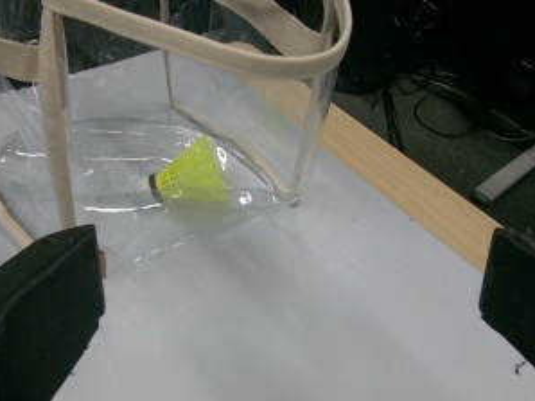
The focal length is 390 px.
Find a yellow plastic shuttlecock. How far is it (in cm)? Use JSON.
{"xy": [191, 180], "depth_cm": 34.3}
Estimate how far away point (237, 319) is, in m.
0.307
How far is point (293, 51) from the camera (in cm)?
27.2
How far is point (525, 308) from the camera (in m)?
0.076
